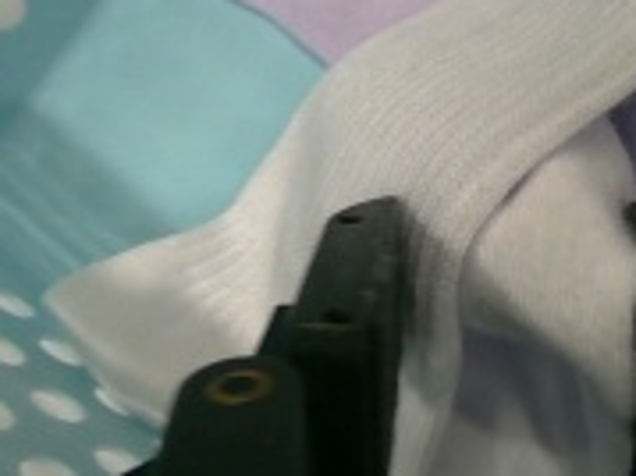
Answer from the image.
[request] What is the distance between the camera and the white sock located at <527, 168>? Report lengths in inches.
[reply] Around 3.2in.
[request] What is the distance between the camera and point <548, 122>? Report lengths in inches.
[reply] Around 3.2in.
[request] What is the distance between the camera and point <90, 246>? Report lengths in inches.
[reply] Around 7.0in.
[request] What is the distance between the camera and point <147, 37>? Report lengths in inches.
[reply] Around 7.2in.
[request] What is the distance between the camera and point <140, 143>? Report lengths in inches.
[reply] Around 7.0in.
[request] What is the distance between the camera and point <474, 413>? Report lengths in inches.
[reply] Around 3.7in.
